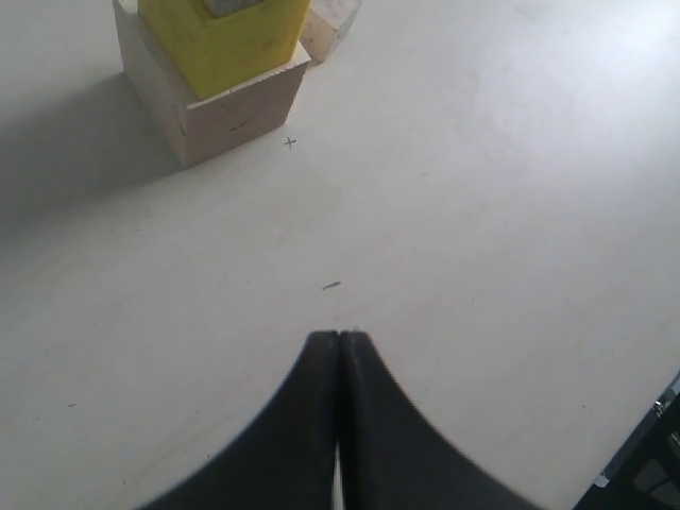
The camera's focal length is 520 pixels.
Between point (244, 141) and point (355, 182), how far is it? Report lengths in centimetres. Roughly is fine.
8 centimetres.
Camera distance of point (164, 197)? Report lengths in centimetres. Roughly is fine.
33 centimetres.
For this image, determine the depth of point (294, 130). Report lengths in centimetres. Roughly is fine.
37 centimetres.
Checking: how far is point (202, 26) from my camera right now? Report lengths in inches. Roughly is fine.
9 inches.
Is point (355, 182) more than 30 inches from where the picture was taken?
No.
